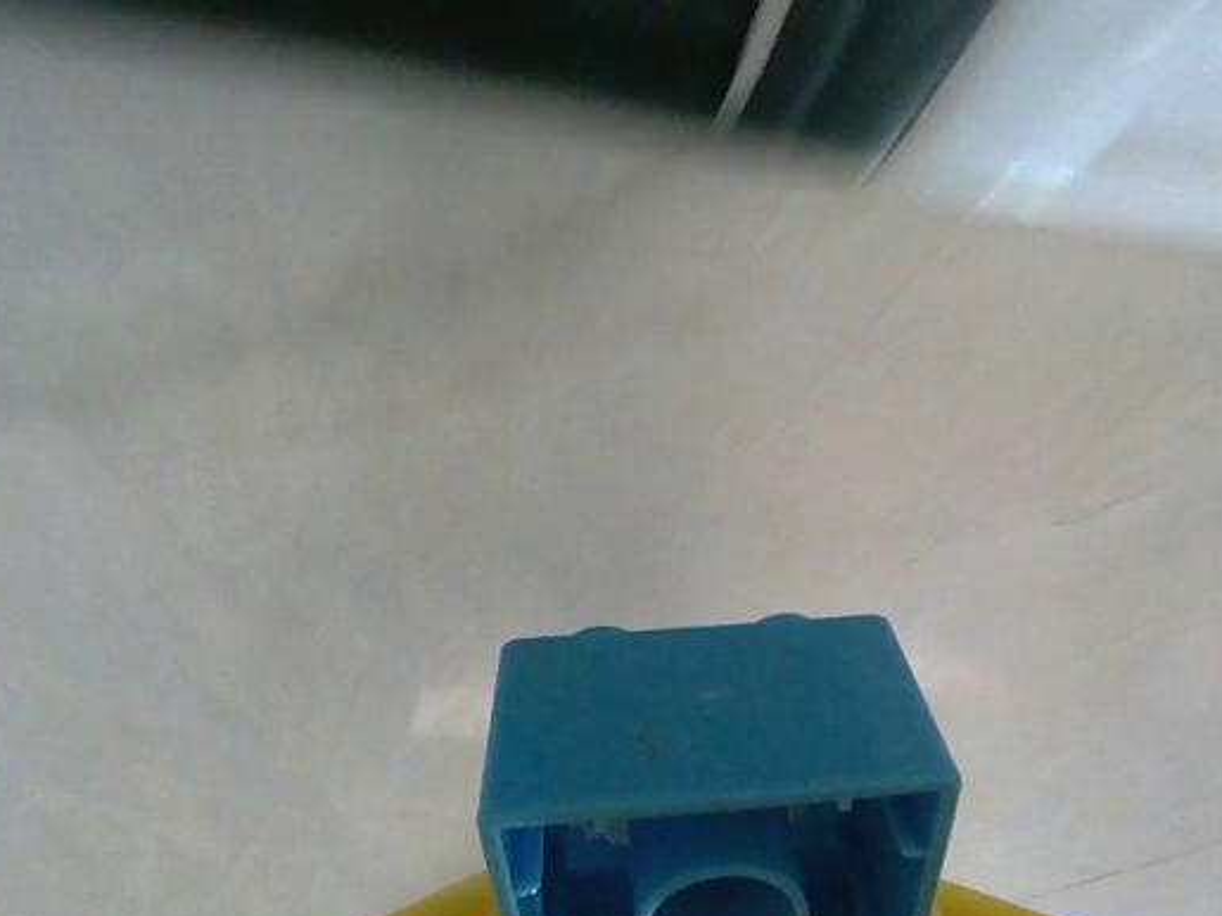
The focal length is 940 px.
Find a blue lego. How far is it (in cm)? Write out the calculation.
Location: (720, 805)
Opposite edges: (494, 878), (936, 878)
Apparent size = 936 - 494 = 442 px
True size ~ 3.0 cm
Distance from the camera = focal length * true size / apparent size = 940 * 3.0 / 442 = 6.4 cm
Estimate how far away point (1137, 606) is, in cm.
15.2
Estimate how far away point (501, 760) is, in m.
0.07
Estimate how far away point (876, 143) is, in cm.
11.3
